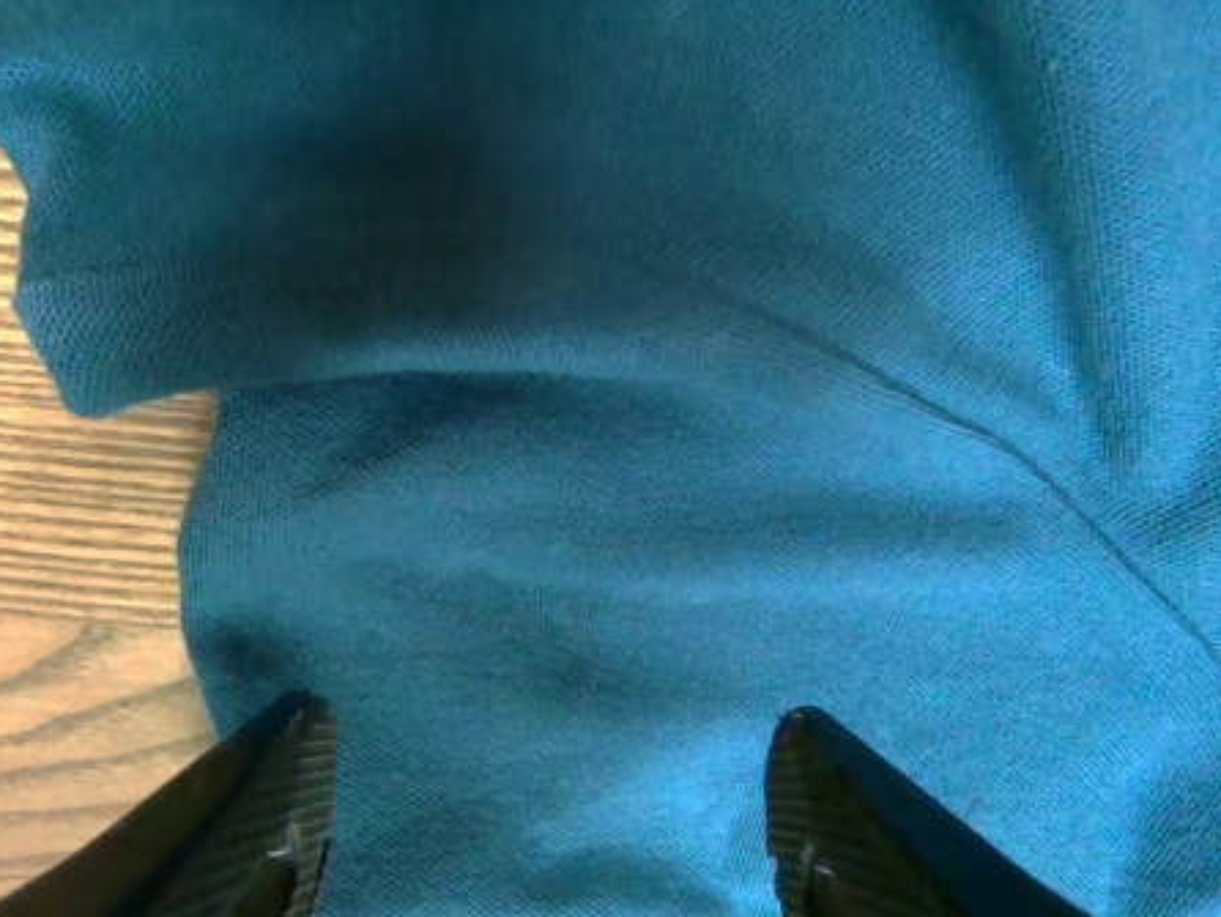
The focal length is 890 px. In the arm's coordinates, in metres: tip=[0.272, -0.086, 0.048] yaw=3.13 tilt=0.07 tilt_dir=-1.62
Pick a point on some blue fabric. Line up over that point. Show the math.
Blue fabric: at (789, 296)
Going straight down, the gripper lands at: (553, 512)
Offset right in the image ≈ 0.036 m
Offset up in the image ≈ 0.035 m
Image right, in the arm's axes = (cos(yaw), sin(yaw)) = (cos(3.13), sin(3.13)) = (-1.000, 0.012)
Image up, in the arm's axes = (-sin(yaw), cos(yaw)) = (-0.012, -1.000)
Move = offset right * image right + offset up * image up = 0.036 * (-1.000, 0.012) + 0.035 * (-0.012, -1.000) = (-0.036, -0.035) m
Goal = tip + move = (0.272, -0.086) + (-0.036, -0.035) = (0.236, -0.121) m
Distance to move = sqrt((-0.036)^2 + (-0.035)^2) = 0.050 m
Lined up before the move (within 0.02 m)? 0.050 >= 0.02, so no
